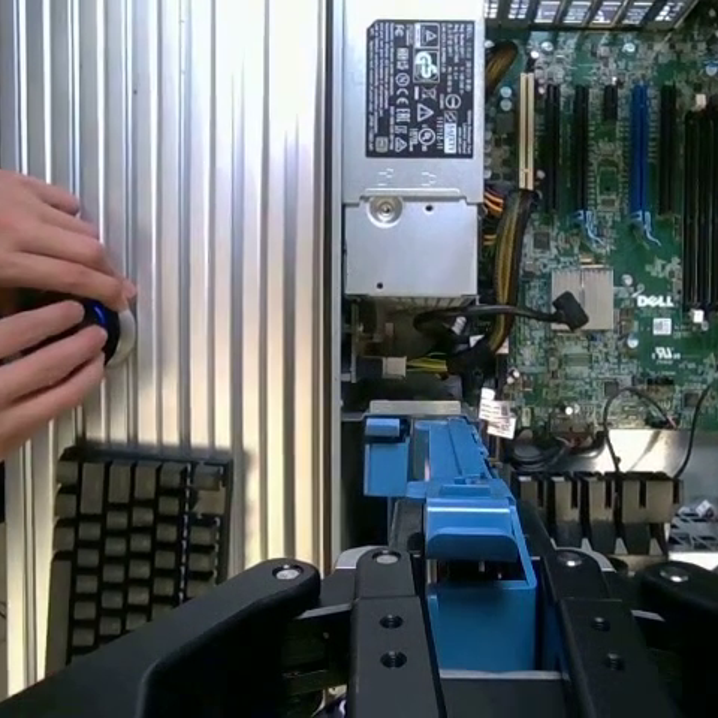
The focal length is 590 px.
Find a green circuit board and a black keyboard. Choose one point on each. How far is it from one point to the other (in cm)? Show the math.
Green circuit board: pixel (655, 350), depth ≈ 42.7 cm
Black keyboard: pixel (141, 522), depth ≈ 41.6 cm
Offset in the image plane ≈ 39.0 cm
Depth offset = 42.7 − 41.6 = 1.1 cm
Straight-line distance = √(offset in the image plane² + depth offset²) = √(39.0² + 1.1²) = 39.0 cm
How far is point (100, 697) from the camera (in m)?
0.07
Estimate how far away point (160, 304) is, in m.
0.45
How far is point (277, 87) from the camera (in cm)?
44.0
